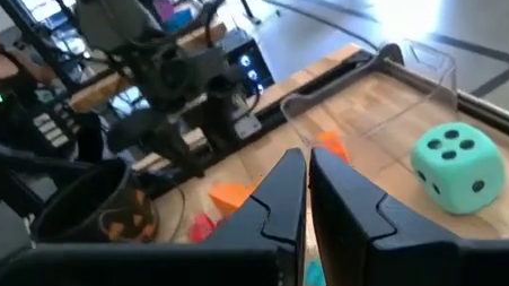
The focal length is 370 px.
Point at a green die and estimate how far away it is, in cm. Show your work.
Location: (456, 159)
Edges: (435, 127), (484, 204)
Apparent span = √((484 - 435)² + (204 - 127)²) = 91 px
Actual span ≈ 10.6 cm
Distance = focal length × actual span / apparent span = 370 × 10.6 / 91 = 43.1 cm
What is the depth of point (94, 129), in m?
1.769
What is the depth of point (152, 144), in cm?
40.3
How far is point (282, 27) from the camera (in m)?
3.924
